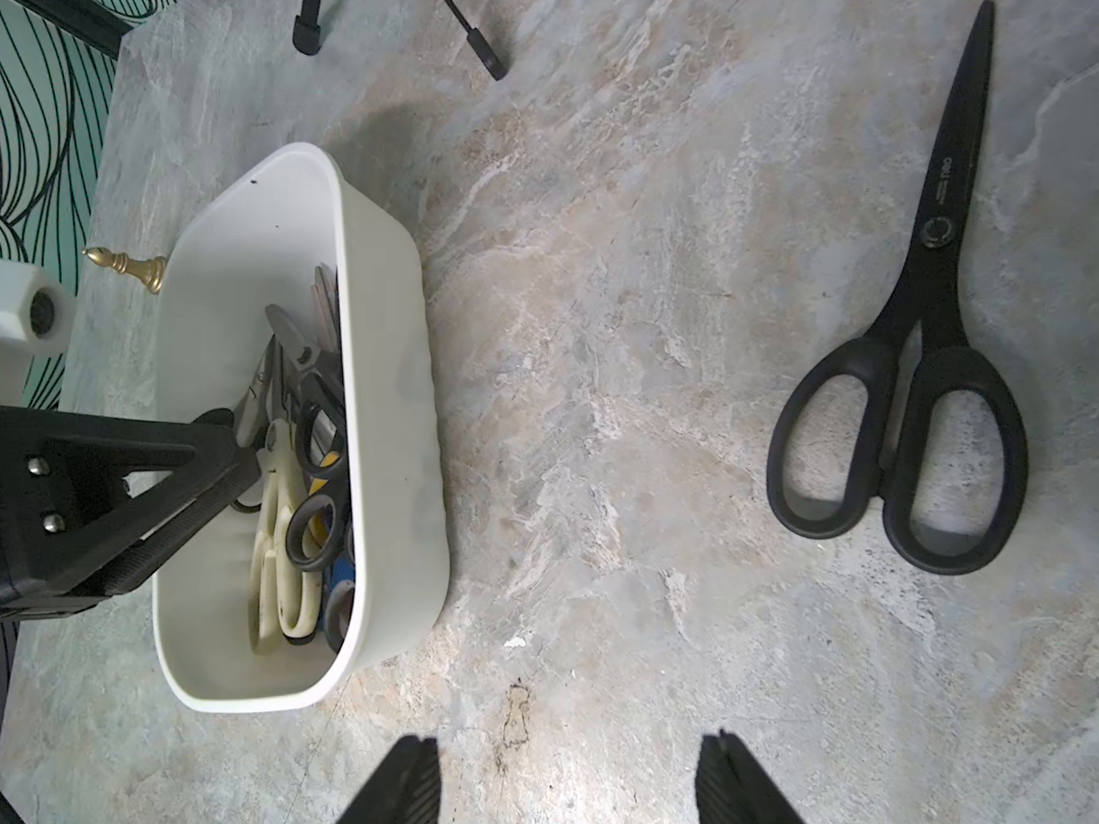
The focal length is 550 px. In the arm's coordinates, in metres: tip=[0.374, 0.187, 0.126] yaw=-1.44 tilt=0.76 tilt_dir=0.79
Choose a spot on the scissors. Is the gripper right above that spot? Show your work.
Scissors: at (923, 303)
Going straight down, the gripper lands at: (729, 634)
Gap right in the picture ≈ 0.065 m
Gap up in the picture ≈ 0.104 m
Picture right, in the arm's axes = (cos(yaw), sin(yaw)) = (cos(-1.44), sin(-1.44)) = (0.130, -0.991)
Picture up, in the arm's axes = (-sin(yaw), cos(yaw)) = (0.991, 0.130)
Move = gap right · picture right + gap up · picture up = 0.065 · (0.130, -0.991) + 0.104 · (0.991, 0.130) = (0.112, -0.051) m
New position = tip + move = (0.374, 0.187) + (0.112, -0.051) = (0.486, 0.136) m
Distance to move = √(0.112² + (-0.051)²) = 0.123 m
Lined up (within 0.02 m)? 0.123 ≥ 0.02, so no
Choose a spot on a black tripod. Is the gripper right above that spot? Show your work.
Black tripod: at (305, 30)
Going straight down, the gripper lands at: (729, 634)
Gap right in the picture ≈ -0.262 m
Gap up in the picture ≈ 0.334 m
Picture right, in the arm's axes = (cos(yaw), sin(yaw)) = (cos(-1.44), sin(-1.44)) = (0.130, -0.991)
Picture up, in the arm's axes = (-sin(yaw), cos(yaw)) = (0.991, 0.130)
Move = gap right · picture right + gap up · picture up = -0.262 · (0.130, -0.991) + 0.334 · (0.991, 0.130) = (0.297, 0.303) m
New position = tip + move = (0.374, 0.187) + (0.297, 0.303) = (0.671, 0.490) m
Distance to move = √(0.297² + 0.303²) = 0.424 m
Lined up (within 0.02 m)? 0.424 ≥ 0.02, so no
